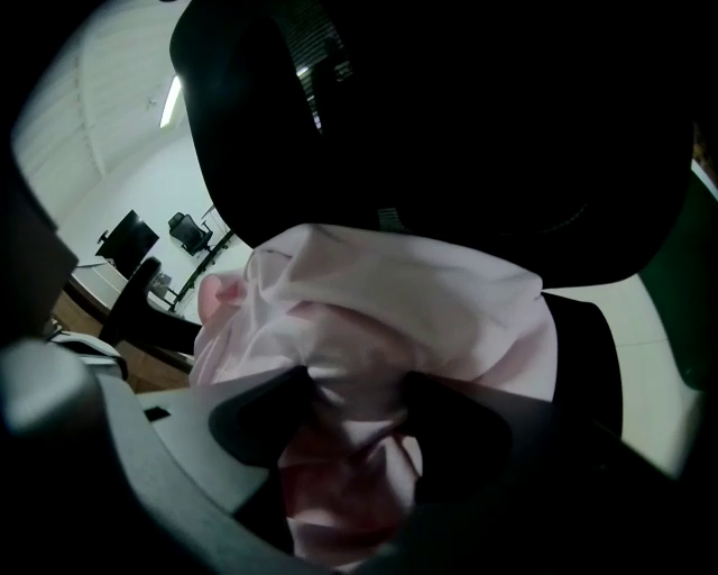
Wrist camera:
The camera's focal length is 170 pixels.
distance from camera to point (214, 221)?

Approximately 288.6 centimetres.

